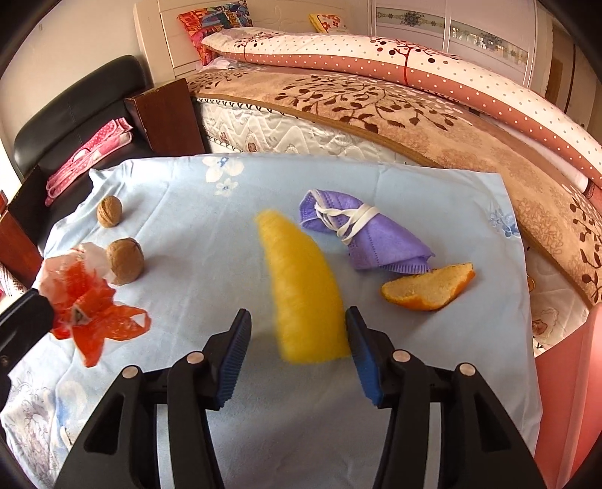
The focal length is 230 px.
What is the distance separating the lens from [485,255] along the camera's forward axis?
138 millimetres

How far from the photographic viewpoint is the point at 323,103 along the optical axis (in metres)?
0.342

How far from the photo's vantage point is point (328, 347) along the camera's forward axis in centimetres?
9.6

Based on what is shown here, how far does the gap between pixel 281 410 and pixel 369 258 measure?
0.098 meters

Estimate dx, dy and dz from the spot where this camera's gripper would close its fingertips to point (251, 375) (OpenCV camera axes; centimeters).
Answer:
(-2.6, 2.8, -1.9)

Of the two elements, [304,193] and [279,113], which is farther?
[279,113]

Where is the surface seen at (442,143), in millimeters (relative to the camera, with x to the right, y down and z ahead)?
(199, -156, 249)

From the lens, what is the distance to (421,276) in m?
0.131

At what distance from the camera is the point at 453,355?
0.104 m

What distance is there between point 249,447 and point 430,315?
0.120 meters

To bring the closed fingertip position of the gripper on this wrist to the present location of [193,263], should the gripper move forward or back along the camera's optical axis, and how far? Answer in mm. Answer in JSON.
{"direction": "forward", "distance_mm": 28}

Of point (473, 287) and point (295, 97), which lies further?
point (295, 97)

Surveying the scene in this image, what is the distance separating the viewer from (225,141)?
64.3 cm

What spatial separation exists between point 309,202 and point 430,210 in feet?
0.352

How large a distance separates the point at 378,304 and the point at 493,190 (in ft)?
0.685

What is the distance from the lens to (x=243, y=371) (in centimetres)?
11.2

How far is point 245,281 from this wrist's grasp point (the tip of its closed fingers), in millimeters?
45

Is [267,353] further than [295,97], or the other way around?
[295,97]

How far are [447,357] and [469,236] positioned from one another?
10.6cm

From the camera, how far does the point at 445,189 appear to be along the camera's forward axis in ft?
0.598

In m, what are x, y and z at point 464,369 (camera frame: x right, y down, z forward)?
(0.060, 0.041, 0.061)

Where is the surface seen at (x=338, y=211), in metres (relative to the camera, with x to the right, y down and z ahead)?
(0.023, -0.026, 0.134)

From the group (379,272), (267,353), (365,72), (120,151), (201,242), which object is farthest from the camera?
(120,151)

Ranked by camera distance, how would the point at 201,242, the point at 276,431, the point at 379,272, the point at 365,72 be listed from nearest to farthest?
the point at 276,431, the point at 379,272, the point at 201,242, the point at 365,72

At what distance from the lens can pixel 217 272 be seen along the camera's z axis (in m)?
0.153

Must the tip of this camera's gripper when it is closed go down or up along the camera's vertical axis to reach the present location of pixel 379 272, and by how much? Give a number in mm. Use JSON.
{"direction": "up", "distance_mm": 26}

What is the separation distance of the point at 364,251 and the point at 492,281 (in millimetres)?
102
